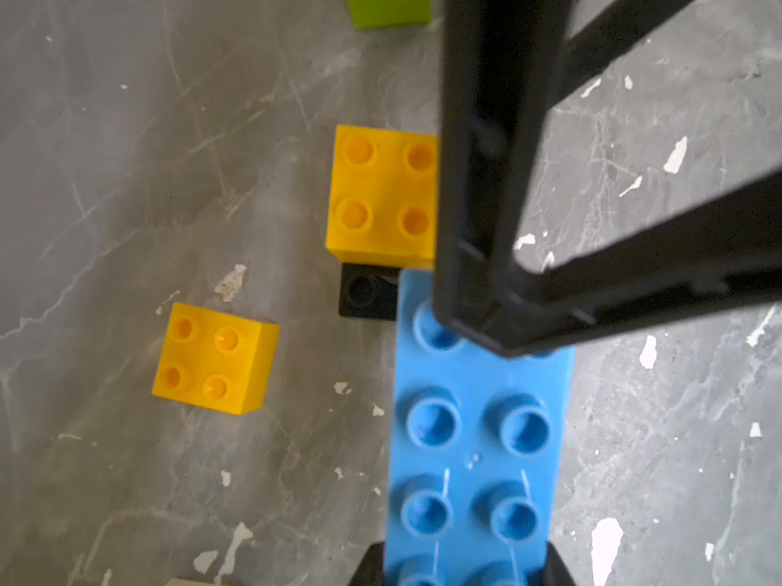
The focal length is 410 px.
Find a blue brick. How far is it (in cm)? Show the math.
Pixel: (479, 406)
Opposite edges: (391, 443), (560, 452)
Apparent size = √((560 − 391)² + (452 − 443)²) = 169 px
Actual size ≈ 3.1 cm
Distance = focal length × actual size ÷ apparent size = 410 × 3.1 ÷ 169 = 7.5 cm
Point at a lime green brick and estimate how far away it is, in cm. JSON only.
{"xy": [377, 7], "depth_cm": 15.9}
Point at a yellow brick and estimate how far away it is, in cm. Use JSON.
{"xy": [217, 347], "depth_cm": 14.0}
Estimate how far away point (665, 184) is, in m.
0.17
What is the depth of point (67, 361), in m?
0.16
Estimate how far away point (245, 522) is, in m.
0.16
